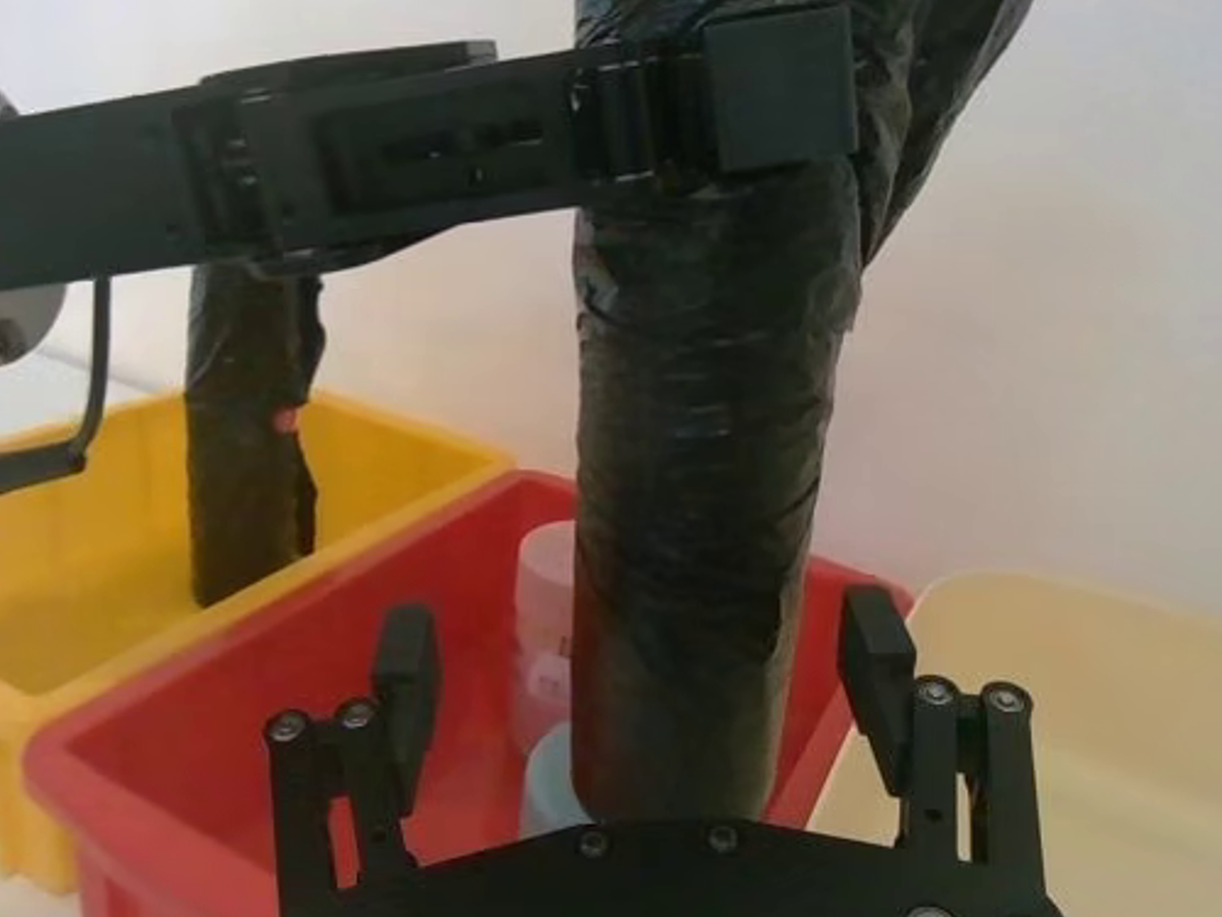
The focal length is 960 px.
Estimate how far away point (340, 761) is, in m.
0.14
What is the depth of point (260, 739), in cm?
30.3
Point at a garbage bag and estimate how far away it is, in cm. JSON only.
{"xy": [255, 333], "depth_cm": 37.3}
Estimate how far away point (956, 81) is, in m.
0.14
